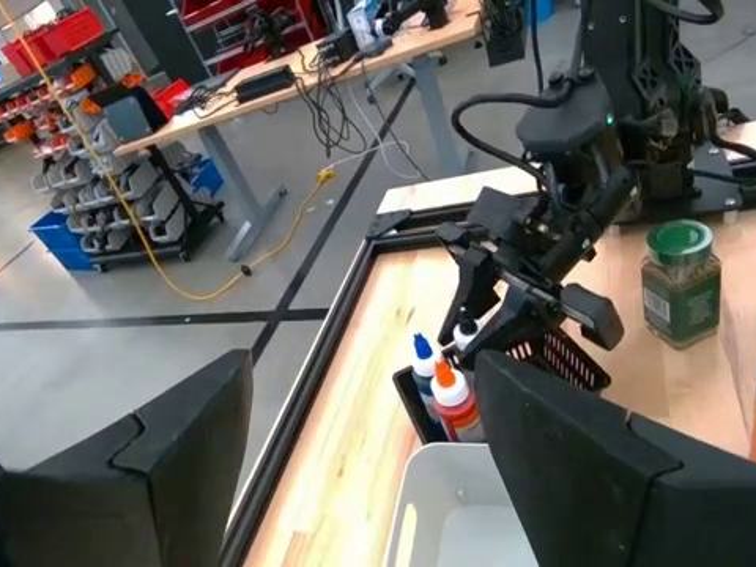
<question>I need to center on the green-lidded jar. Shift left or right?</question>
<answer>Right</answer>
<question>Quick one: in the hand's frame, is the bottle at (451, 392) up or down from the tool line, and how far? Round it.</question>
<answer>Down 16 cm</answer>
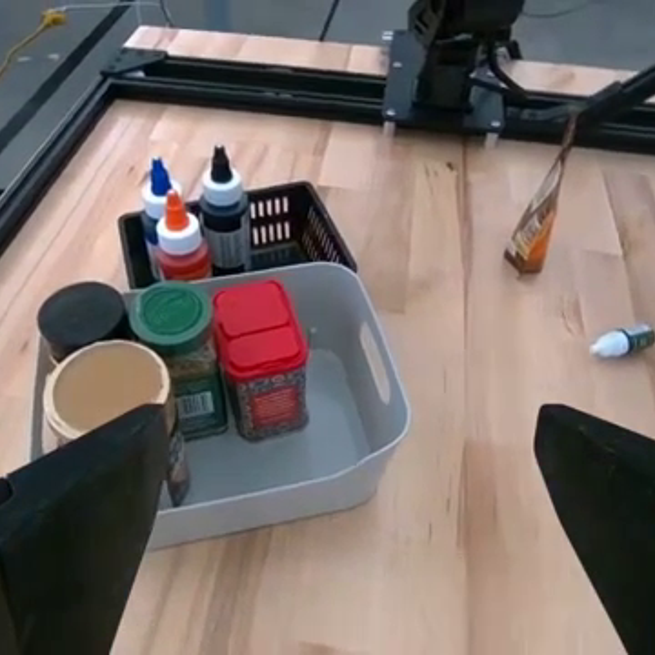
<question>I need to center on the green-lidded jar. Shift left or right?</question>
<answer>Left</answer>
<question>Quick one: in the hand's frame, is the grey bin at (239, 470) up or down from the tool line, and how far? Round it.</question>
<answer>Down 15 cm</answer>
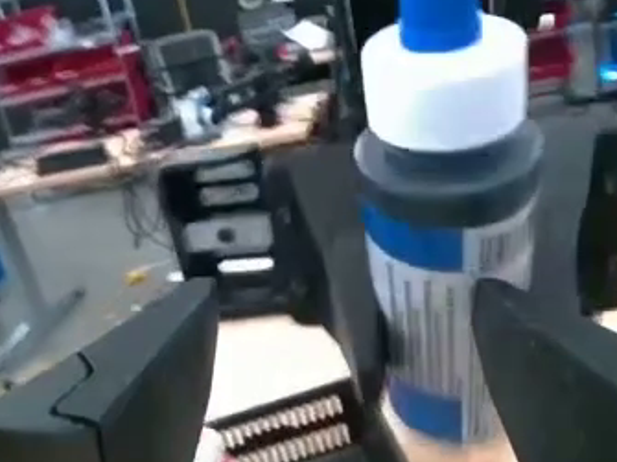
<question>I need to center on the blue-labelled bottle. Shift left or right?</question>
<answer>Right</answer>
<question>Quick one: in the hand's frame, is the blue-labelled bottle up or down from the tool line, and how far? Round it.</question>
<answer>Up 3 cm</answer>
